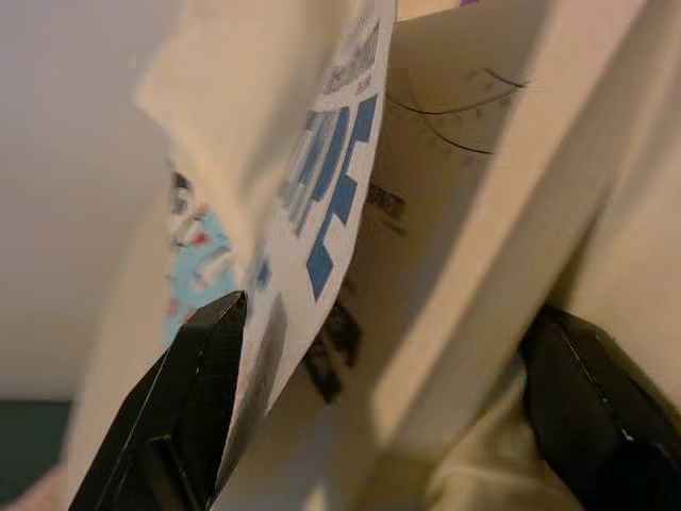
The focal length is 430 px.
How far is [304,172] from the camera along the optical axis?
140mm

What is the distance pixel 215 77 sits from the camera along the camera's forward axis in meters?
0.215

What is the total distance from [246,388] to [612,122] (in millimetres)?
92

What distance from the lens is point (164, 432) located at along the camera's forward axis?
0.066 metres

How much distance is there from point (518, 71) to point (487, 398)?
2.61 inches

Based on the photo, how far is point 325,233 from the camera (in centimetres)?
9.1

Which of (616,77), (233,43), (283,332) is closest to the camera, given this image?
(616,77)

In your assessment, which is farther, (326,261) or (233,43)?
(233,43)

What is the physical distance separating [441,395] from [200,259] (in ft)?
0.769

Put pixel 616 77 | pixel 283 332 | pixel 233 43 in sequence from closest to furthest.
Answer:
pixel 616 77 → pixel 283 332 → pixel 233 43

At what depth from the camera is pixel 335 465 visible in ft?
0.278

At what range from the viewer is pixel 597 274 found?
87 mm

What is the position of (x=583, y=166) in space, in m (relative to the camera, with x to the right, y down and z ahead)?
(0.043, -0.015, 0.077)

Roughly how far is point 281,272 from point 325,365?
0.034 m

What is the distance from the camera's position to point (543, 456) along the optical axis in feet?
0.280

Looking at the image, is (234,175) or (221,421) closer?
(221,421)

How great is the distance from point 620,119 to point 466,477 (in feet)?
0.232

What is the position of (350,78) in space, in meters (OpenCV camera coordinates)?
(0.003, -0.047, 0.119)

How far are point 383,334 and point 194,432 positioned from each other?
39 mm

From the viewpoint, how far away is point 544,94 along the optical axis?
80mm

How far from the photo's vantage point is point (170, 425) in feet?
0.220

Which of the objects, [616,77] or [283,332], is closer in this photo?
[616,77]

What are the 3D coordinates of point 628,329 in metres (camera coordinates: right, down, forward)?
(0.056, 0.015, 0.083)
